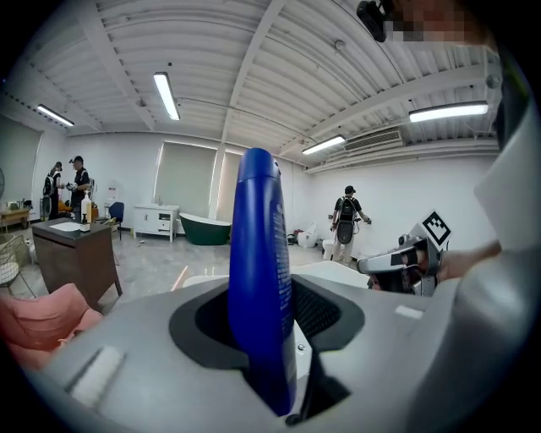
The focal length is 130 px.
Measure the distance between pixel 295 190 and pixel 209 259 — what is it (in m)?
3.53

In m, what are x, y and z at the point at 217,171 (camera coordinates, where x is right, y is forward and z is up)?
(-1.402, 3.380, 1.230)

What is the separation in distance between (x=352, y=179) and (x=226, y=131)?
3626 mm

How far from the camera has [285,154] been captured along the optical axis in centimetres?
384.0

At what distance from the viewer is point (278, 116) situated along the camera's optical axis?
7.279 feet

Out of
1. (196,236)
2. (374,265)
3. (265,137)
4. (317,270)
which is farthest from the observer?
(265,137)

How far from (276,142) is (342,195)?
2.51m

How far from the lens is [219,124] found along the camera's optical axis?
263.1cm

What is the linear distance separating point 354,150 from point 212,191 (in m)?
3.87

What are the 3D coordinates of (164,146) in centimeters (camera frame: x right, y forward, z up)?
(-281.5, 268.5, 186.4)

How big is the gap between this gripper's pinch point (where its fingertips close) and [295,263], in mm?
2742

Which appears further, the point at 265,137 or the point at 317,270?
the point at 265,137

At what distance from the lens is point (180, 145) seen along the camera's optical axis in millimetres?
2886

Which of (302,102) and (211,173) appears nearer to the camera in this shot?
(302,102)

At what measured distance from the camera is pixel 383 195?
2441 millimetres

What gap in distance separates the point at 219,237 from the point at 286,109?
3101 millimetres

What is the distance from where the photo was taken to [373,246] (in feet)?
8.37

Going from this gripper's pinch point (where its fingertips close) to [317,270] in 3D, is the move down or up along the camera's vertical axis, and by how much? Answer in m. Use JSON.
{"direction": "down", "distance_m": 0.540}

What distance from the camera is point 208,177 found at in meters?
3.33

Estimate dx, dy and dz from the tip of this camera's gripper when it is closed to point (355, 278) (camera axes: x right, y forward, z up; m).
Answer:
(0.883, 0.945, -0.595)

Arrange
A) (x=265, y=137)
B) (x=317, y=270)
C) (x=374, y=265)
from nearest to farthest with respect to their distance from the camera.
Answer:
(x=374, y=265) → (x=317, y=270) → (x=265, y=137)

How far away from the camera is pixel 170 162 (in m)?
2.83

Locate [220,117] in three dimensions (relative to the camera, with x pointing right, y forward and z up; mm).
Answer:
(-1038, 2324, 2162)

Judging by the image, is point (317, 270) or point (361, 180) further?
point (361, 180)

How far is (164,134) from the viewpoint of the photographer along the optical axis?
2.59m

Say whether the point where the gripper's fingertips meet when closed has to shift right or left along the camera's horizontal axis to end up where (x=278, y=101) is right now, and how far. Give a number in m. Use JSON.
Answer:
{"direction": "right", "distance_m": 0.190}

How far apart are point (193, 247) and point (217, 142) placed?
2.93 m
